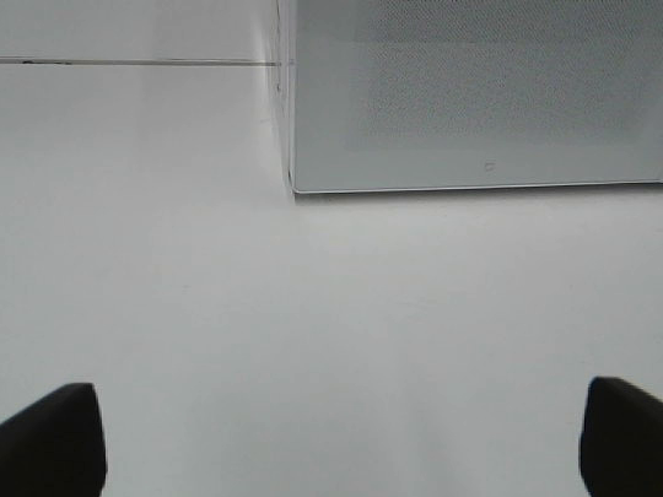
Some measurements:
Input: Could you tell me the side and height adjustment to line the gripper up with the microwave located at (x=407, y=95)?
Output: Move 5.2 cm right and 3.1 cm up to align with the microwave located at (x=407, y=95).
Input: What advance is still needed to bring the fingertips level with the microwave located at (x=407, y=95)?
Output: 38.1 cm forward.
